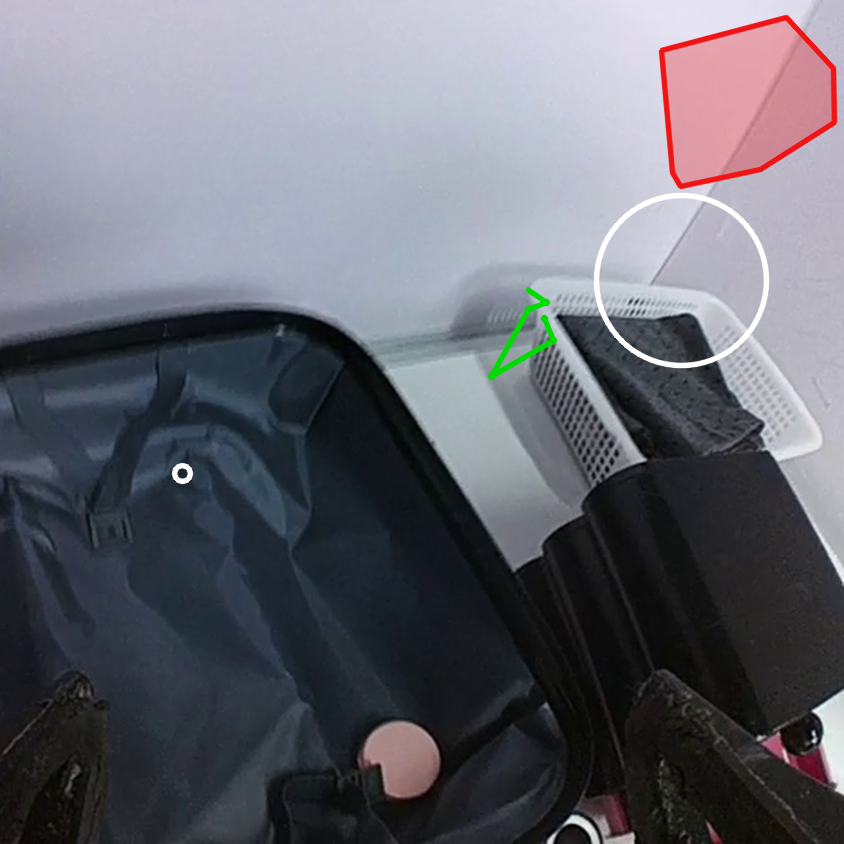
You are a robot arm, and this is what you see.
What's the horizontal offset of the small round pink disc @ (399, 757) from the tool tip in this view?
1.9 cm to the right

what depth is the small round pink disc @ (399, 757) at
35.7 cm

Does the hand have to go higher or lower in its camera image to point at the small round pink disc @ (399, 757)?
down

